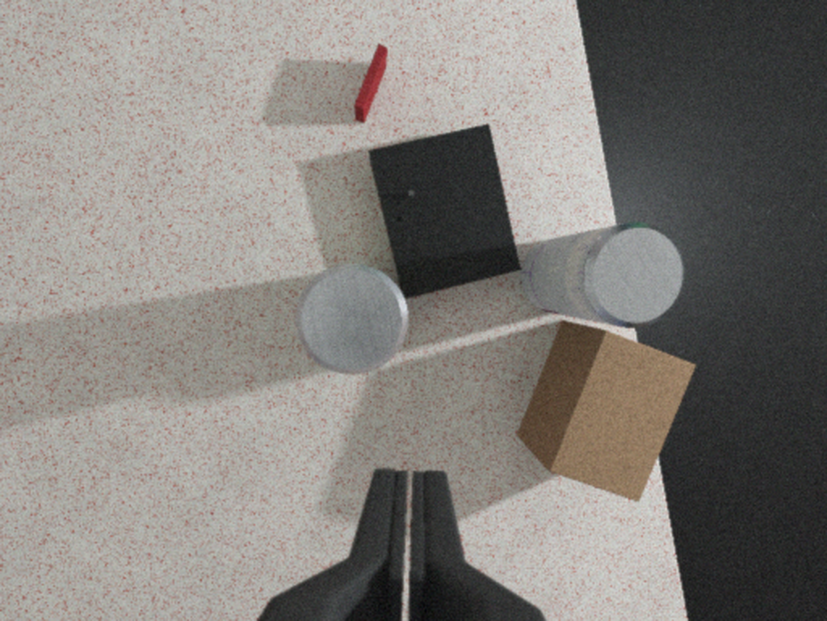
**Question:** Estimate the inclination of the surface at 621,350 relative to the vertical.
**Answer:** Around 90°

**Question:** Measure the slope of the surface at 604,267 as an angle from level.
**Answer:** Around 0°

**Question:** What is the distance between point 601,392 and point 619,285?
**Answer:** Around 9 centimetres

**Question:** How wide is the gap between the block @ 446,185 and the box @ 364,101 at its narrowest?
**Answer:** Around 3 centimetres

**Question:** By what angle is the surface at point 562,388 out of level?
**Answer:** Around 90°

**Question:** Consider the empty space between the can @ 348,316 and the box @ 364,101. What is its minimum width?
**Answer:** Around 12 centimetres

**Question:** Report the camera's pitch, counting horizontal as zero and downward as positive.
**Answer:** Around 83°

